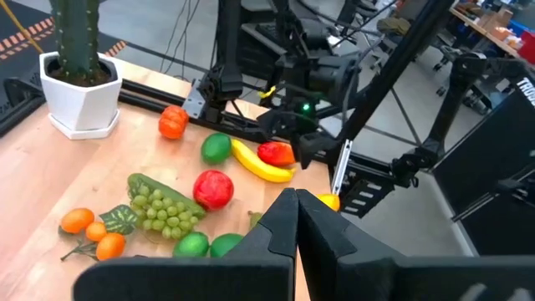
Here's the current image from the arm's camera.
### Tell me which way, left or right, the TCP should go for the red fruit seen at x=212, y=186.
Left.

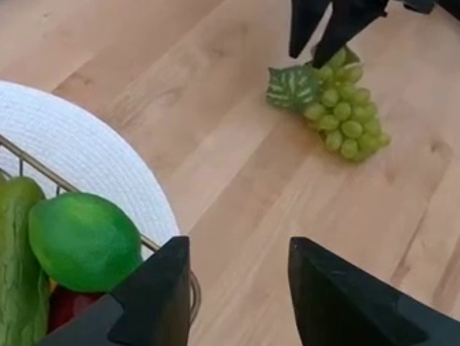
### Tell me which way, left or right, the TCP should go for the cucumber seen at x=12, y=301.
Left.

